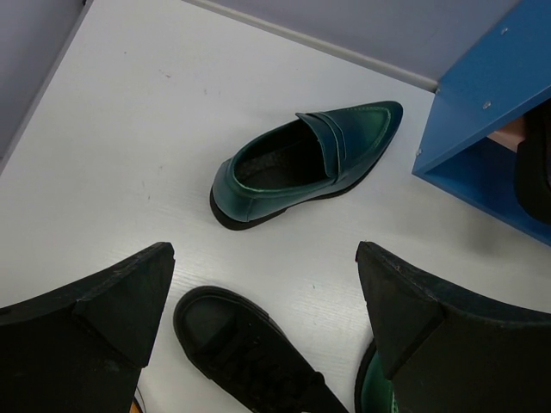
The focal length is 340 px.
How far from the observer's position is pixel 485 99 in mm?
391

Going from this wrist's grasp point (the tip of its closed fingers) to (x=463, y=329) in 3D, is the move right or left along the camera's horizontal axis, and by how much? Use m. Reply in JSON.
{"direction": "right", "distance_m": 0.042}

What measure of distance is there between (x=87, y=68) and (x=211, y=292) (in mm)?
334

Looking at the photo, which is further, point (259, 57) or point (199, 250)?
point (259, 57)

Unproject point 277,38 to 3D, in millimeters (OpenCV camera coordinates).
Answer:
(-1, -263, 509)

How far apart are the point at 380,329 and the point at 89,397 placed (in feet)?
0.295

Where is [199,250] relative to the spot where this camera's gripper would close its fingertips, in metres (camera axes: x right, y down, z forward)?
(-0.088, 0.031, 0.253)

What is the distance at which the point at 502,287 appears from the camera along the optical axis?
0.483 metres

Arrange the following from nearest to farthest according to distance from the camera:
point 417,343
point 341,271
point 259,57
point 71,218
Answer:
point 417,343 < point 71,218 < point 341,271 < point 259,57

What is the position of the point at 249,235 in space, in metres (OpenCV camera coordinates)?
(-0.036, 0.030, 0.421)

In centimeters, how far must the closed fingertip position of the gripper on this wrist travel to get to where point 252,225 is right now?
27.0

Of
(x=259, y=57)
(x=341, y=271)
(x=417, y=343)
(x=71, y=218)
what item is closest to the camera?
(x=417, y=343)

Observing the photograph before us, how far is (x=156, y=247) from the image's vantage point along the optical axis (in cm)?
13.4

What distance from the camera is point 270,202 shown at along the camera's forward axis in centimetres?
36.0

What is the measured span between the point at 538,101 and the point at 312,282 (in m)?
0.302

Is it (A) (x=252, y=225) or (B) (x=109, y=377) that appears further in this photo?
(A) (x=252, y=225)

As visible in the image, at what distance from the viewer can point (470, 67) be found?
447 millimetres

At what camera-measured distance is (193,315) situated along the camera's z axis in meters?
0.341

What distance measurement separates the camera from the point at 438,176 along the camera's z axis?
495 mm

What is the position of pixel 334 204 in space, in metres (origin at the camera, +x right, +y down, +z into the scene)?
(0.077, -0.009, 0.458)

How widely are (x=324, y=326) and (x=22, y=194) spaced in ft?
1.252

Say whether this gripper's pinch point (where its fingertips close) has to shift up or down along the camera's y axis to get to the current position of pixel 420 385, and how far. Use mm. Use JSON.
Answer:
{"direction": "down", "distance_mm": 28}

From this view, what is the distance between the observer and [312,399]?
0.337 meters

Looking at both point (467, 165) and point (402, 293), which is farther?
point (467, 165)

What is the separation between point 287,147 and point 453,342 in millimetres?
366

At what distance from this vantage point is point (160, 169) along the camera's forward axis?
1.371 ft

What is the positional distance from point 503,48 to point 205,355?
0.477 meters
